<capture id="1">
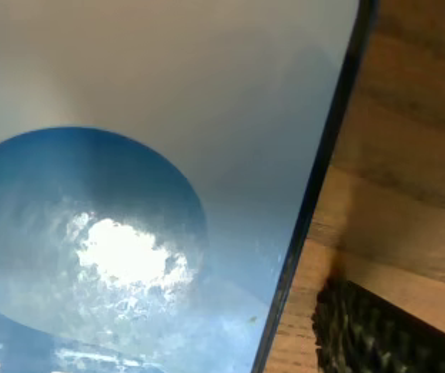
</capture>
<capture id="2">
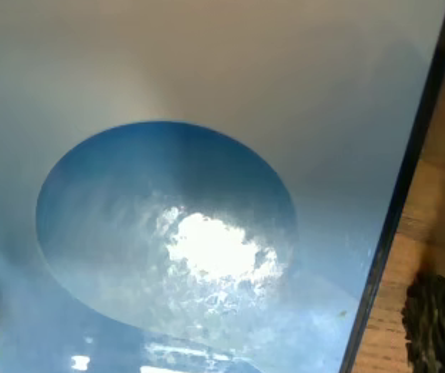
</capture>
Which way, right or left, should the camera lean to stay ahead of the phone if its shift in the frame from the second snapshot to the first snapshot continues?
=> Left.
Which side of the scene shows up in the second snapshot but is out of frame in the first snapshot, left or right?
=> Left.
